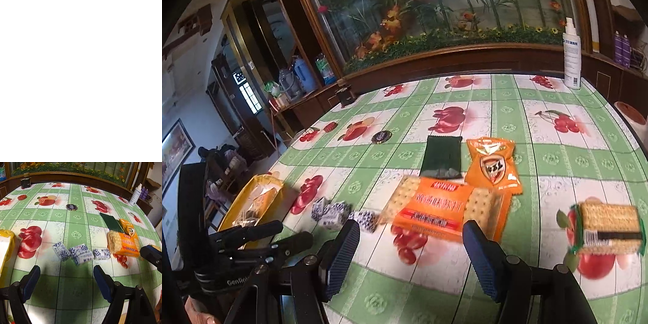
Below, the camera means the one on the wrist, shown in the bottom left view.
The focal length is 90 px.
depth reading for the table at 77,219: 22.9cm
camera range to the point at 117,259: 18.2cm
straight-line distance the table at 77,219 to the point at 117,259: 14.6cm
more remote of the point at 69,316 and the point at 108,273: the point at 108,273
